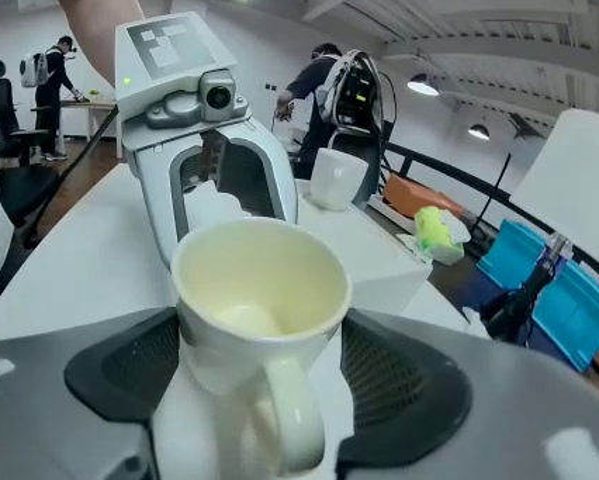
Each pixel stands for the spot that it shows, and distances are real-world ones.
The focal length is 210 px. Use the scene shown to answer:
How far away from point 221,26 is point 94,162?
2922 millimetres

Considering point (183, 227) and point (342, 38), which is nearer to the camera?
point (183, 227)

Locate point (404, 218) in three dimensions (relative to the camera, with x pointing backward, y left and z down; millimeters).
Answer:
(-581, -294, -53)

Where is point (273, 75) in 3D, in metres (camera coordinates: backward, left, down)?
(-2.978, 0.345, -2.818)

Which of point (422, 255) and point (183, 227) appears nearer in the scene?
point (183, 227)

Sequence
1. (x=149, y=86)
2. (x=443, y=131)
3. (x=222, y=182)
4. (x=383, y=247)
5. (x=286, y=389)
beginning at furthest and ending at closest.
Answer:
(x=443, y=131), (x=383, y=247), (x=222, y=182), (x=149, y=86), (x=286, y=389)

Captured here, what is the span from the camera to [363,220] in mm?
325

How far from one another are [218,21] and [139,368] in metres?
4.186

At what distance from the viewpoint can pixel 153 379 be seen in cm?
6.2

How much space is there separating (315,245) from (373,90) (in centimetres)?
109.2

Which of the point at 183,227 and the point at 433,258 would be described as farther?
the point at 433,258

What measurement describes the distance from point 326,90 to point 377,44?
161.89 inches

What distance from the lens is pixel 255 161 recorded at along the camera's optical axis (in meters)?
0.154

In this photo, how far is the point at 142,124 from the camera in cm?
10.5

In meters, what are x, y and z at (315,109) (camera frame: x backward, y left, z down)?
(-0.924, -0.100, -0.630)

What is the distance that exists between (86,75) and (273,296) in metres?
4.422

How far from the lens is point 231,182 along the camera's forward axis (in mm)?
173

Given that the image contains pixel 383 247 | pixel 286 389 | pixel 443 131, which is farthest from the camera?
pixel 443 131

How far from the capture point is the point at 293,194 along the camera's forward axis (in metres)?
0.154

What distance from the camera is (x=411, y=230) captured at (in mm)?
564

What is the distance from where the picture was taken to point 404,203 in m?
0.612

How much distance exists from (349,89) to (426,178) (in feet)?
14.147

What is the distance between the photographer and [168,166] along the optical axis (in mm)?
108
